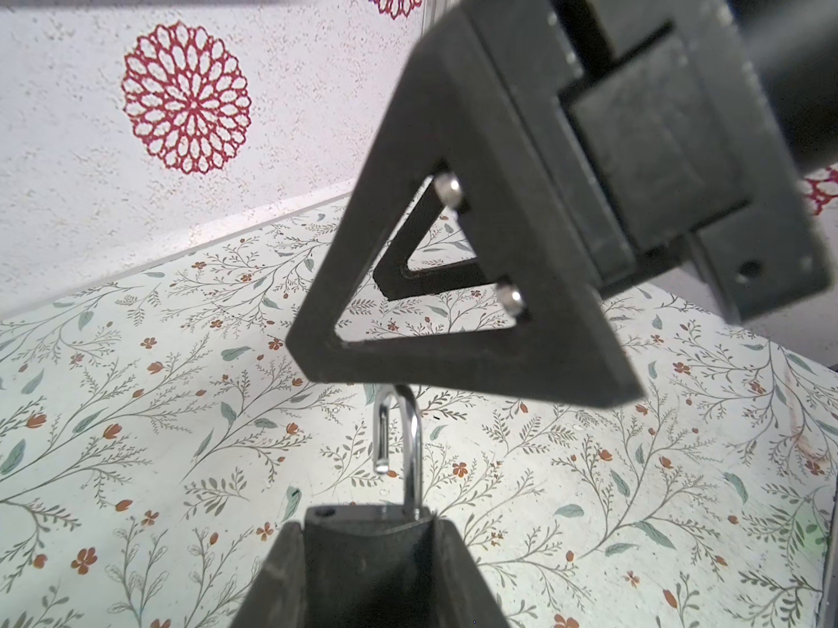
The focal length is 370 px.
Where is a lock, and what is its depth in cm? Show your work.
Pixel: (368, 544)
Opposite edges: (304, 518), (434, 518)
Size in pixels = 434 - 304 = 130 px
Physical size ≈ 3.1 cm
Distance from the camera = focal length · physical size / size in pixels = 370 · 3.1 / 130 = 8.8 cm
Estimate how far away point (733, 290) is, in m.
0.059
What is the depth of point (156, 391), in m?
0.382
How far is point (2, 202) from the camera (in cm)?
42.9
